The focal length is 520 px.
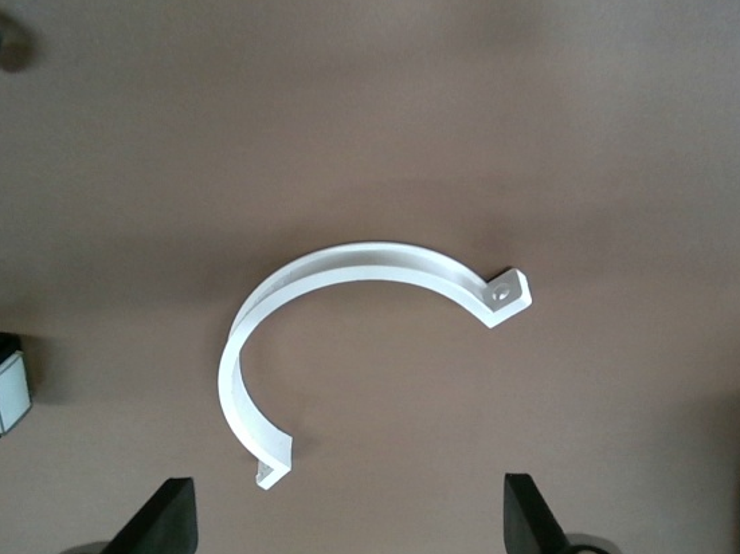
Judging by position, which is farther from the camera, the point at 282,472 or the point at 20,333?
the point at 282,472

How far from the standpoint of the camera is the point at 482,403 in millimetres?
318

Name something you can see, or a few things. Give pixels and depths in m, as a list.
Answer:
- white curved clip (356, 260): 0.247 m

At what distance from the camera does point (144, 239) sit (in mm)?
251

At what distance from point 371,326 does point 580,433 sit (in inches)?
6.60

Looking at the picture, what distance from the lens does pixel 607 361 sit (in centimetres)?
30.5

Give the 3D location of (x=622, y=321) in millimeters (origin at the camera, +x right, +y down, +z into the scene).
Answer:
(143, 25, 290)

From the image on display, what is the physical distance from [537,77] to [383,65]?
0.216 feet

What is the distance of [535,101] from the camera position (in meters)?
0.225

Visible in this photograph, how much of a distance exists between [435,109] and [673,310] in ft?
0.594

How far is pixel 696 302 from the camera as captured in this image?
0.936ft

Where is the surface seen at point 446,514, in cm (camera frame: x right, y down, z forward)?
(5.6, 17.5, 37.5)

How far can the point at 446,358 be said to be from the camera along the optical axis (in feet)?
0.978

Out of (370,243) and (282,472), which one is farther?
(282,472)

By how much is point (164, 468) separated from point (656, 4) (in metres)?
0.364

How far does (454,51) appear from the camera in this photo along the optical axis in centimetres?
21.4

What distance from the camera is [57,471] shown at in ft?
1.085

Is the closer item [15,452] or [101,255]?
[101,255]
